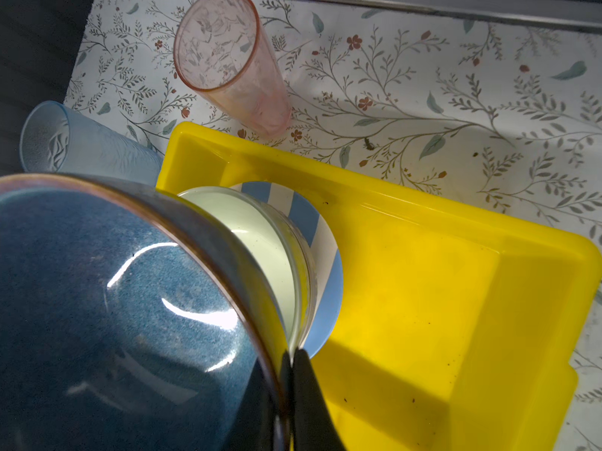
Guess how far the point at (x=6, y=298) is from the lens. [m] 0.096 m
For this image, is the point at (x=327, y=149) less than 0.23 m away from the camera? No
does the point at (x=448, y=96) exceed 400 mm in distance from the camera No
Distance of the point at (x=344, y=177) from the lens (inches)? 8.5 in
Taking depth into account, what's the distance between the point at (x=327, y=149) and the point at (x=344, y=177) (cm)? 11.5 cm
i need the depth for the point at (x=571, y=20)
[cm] 26.6 cm
